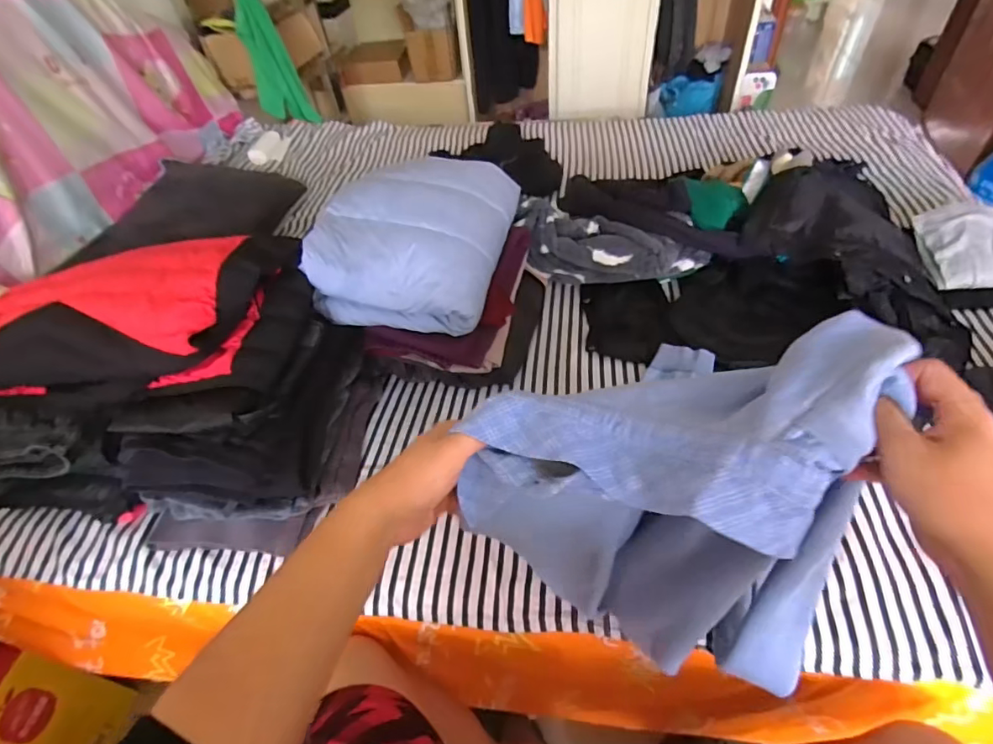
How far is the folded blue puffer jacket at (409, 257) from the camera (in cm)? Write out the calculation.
Edge pixels: (302, 240), (506, 240)
Physical span: about 32.5 cm
Span in the image = 506 - 302 = 204 px
Focal length: about 500 px
Depth = focal length * physical span / span in the image = 500 * 32.5 / 204 = 79.7 cm
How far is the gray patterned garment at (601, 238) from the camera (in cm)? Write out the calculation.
Edge pixels: (520, 202), (709, 262)
Physical span: about 37.9 cm
Span in the image = sqrt((709 - 520)^2 + (262 - 202)^2) = 198 px
Depth = focal length * physical span / span in the image = 500 * 37.9 / 198 = 95.7 cm
